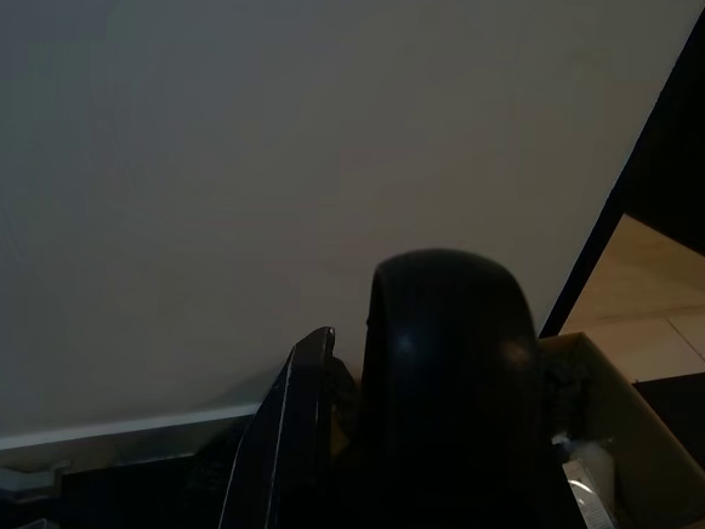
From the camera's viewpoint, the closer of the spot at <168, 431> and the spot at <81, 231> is the spot at <81, 231>.
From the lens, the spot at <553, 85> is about 44.1cm away.
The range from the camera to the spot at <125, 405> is 58.8cm.
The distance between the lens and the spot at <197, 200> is 43.3cm.
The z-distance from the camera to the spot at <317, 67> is 38.1cm.
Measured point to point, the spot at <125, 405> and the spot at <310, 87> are 44.4cm apart.
